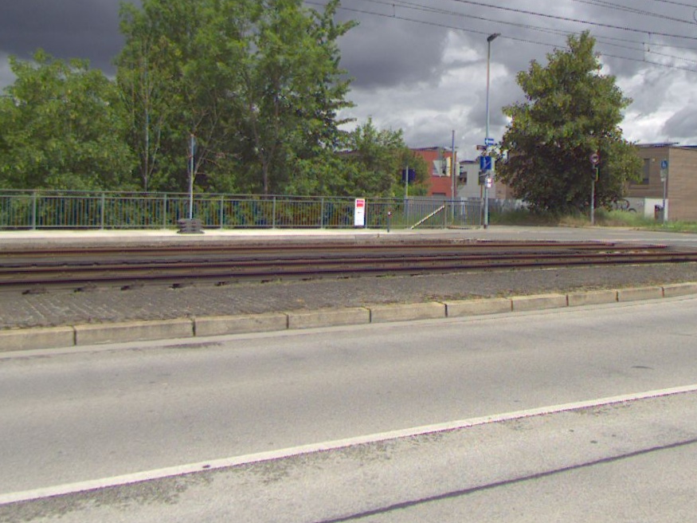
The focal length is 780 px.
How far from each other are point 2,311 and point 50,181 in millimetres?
17699

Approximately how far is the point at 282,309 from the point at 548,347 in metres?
3.01

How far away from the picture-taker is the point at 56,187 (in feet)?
81.0

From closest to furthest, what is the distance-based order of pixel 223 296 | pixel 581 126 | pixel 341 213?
1. pixel 223 296
2. pixel 341 213
3. pixel 581 126

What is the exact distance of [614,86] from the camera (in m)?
39.6

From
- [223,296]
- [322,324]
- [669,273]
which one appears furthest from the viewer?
[669,273]

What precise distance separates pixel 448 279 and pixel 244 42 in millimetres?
20934

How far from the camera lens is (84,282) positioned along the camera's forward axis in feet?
35.7

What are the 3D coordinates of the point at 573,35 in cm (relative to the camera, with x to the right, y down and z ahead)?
(1157, -1121, 3995)

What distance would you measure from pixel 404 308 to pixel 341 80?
80.1 ft

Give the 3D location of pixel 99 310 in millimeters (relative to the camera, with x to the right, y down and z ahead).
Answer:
(-2742, 510, 8633)

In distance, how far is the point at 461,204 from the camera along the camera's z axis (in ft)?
148

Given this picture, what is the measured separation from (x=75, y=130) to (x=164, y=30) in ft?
28.3

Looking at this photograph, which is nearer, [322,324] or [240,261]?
[322,324]

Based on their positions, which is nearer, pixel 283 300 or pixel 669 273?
pixel 283 300

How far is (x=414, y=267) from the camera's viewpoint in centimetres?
1417

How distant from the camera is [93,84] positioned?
27.3 m

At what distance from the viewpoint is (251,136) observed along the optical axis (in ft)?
104

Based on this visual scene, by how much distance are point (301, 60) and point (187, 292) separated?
778 inches

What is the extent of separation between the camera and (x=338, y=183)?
118 feet

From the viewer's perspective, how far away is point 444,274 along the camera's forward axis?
41.0 ft

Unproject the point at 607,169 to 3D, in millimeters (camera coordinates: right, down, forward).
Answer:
(12991, -4475, 39378)

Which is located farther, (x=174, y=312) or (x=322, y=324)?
(x=322, y=324)
